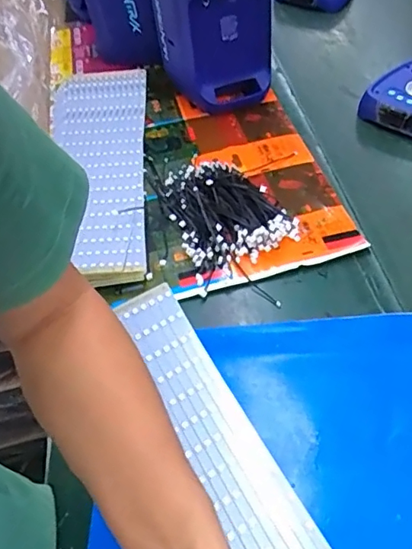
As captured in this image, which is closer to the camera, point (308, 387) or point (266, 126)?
point (308, 387)

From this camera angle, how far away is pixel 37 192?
0.30 meters

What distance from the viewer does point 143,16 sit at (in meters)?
0.84

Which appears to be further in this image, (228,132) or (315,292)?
(228,132)

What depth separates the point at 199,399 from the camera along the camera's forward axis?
0.54 meters

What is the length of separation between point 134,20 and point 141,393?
710 mm

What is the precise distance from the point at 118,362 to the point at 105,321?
0.116 ft

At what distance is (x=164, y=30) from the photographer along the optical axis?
30.79 inches

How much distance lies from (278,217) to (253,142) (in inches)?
7.76

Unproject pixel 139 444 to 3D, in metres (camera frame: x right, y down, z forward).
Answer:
(-0.041, 0.107, 0.338)

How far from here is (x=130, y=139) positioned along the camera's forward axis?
2.630 ft

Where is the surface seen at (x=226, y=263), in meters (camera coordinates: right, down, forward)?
(0.026, -0.013, 0.645)

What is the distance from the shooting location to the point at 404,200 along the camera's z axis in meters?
0.72

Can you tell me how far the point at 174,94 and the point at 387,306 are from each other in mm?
538

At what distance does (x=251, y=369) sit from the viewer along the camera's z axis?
553mm

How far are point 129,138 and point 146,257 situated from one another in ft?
0.78

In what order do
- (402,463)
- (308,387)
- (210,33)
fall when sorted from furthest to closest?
1. (210,33)
2. (308,387)
3. (402,463)

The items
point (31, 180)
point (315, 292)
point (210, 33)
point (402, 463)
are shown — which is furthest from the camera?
point (210, 33)

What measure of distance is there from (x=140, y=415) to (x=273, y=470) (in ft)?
0.66

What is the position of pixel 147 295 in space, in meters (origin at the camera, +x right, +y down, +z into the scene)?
(-0.064, 0.023, 0.595)

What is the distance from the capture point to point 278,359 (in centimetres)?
55.2

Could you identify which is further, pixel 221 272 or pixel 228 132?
pixel 228 132

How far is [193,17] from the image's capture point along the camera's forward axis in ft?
2.36
